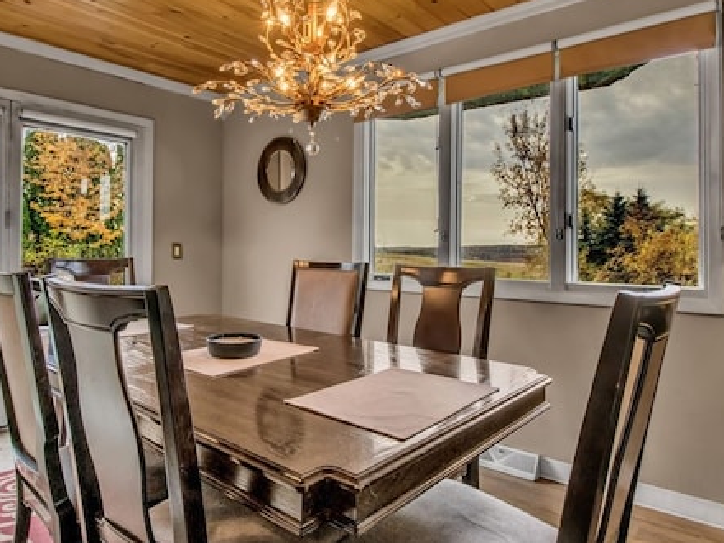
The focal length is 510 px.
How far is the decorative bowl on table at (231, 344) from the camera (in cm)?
167.1
